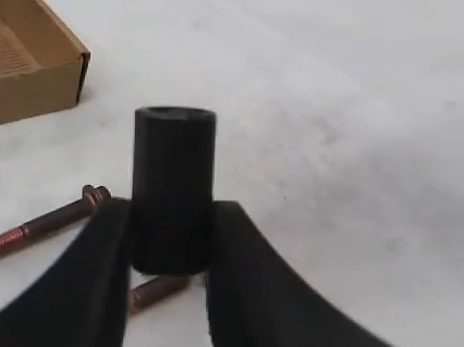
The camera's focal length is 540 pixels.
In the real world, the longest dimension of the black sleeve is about 0.04 m.
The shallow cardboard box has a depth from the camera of 0.32 m.
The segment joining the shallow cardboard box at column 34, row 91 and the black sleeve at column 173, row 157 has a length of 0.23 m.
